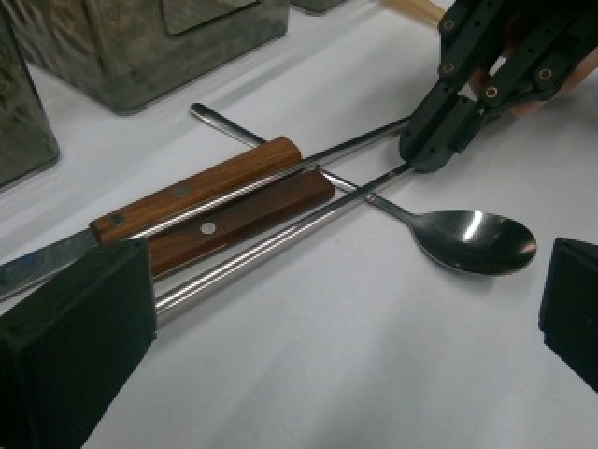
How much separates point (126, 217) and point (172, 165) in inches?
1.76

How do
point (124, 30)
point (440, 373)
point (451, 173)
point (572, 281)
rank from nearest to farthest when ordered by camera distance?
point (572, 281), point (440, 373), point (124, 30), point (451, 173)

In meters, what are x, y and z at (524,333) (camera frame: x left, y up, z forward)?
(-0.089, -0.043, 0.157)

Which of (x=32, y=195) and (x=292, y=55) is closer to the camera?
(x=32, y=195)

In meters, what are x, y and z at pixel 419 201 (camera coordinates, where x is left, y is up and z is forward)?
(-0.060, 0.012, 0.200)

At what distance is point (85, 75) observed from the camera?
21.3 centimetres

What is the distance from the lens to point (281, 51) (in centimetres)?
28.3

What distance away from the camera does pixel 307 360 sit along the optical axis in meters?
0.143

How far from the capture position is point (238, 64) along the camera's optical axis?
26.5cm

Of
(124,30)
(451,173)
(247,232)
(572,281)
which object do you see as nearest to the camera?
(572,281)

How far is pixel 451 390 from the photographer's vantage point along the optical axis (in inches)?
5.53

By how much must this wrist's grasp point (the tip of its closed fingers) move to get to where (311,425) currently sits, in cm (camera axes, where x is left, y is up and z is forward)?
(0.9, -5.7, 1.6)

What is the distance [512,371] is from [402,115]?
159mm

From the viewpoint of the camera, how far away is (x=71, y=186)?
0.184 meters

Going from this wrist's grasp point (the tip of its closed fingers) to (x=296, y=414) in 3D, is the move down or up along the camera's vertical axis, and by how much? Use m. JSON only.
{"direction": "down", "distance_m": 0.054}

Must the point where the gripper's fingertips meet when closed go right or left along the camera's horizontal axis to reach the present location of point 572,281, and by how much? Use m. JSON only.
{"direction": "right", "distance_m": 0.039}

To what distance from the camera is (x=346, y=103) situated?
0.249m

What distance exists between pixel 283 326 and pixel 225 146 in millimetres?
104

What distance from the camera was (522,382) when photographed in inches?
5.68

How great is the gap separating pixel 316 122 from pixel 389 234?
86mm

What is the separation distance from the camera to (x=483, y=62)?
20.9 cm

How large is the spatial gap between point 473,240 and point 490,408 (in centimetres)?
6.7

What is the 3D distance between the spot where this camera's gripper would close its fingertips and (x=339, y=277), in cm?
5.5

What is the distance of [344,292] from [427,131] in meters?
0.097

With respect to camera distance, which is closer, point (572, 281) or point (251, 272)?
point (572, 281)

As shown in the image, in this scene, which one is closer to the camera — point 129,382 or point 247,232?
point 129,382

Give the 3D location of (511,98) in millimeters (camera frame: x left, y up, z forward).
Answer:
(-100, 60, 188)
